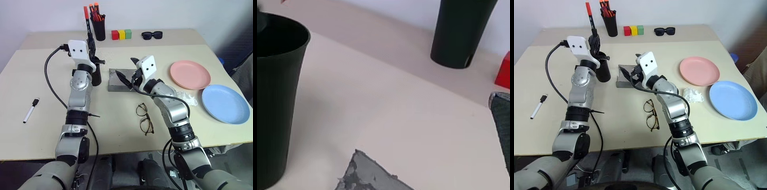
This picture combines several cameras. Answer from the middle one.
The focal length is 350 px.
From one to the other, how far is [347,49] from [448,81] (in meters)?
0.15

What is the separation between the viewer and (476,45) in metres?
0.51

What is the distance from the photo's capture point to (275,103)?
20.4 cm

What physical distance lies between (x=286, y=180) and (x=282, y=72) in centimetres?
10.6

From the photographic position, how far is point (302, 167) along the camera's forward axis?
0.894 ft

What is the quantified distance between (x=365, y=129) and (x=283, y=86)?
14.5 cm

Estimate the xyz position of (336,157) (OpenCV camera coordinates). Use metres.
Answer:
(-0.040, 0.052, 0.290)

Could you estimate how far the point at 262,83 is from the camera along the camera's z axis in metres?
0.18

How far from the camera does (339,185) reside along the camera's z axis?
0.26m

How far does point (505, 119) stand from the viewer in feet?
0.33

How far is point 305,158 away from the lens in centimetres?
28.3

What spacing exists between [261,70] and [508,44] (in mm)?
466

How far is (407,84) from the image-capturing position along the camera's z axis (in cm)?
44.0

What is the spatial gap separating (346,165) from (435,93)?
182 mm

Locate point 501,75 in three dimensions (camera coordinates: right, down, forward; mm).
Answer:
(153, -26, 483)

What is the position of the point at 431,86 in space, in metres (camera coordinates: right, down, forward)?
(0.058, -0.011, 0.445)

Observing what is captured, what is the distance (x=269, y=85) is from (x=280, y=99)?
0.02 m

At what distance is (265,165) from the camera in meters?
0.23
